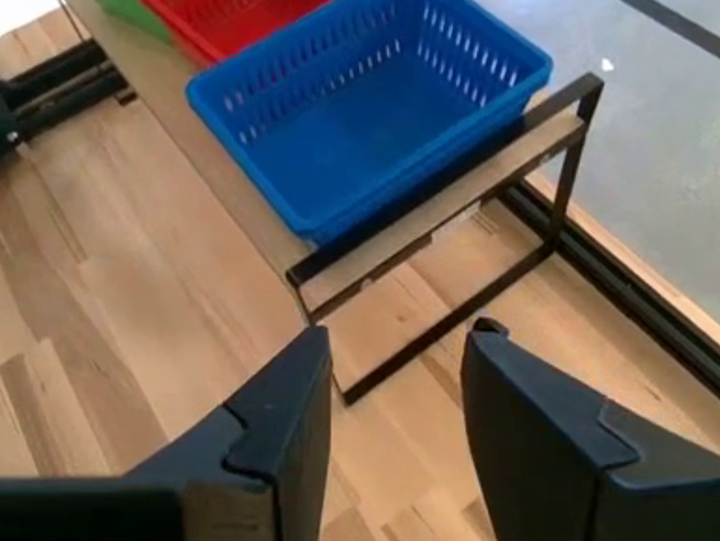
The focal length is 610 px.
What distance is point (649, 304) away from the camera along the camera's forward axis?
439 millimetres

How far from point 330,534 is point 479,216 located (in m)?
0.269

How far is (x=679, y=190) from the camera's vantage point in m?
1.488

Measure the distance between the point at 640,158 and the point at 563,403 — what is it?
165.2 centimetres

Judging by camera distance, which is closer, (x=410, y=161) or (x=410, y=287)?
(x=410, y=161)

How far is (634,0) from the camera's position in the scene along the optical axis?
1.844 m

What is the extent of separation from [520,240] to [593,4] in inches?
66.25

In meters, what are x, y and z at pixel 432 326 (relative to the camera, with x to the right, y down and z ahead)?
(0.055, 0.042, 0.461)

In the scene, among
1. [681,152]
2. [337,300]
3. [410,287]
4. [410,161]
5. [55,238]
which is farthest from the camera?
[681,152]

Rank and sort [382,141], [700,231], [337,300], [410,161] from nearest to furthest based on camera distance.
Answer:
[410,161] → [337,300] → [382,141] → [700,231]

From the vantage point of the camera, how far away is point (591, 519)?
6.4 centimetres

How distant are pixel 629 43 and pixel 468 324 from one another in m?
1.629

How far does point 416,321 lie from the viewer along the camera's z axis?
46.7 centimetres

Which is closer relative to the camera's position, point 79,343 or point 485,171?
point 485,171

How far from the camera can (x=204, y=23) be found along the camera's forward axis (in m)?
0.458

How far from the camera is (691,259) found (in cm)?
139.4

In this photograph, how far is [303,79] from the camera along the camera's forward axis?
0.374 metres

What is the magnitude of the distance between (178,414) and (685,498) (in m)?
0.436

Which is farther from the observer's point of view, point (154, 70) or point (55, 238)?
point (55, 238)

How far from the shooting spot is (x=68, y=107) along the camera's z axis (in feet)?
1.989

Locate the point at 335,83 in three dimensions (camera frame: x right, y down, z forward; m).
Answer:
(-0.016, -0.120, 0.385)

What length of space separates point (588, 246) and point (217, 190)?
0.280 m

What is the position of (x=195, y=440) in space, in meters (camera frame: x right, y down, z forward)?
(-0.018, 0.018, 0.065)
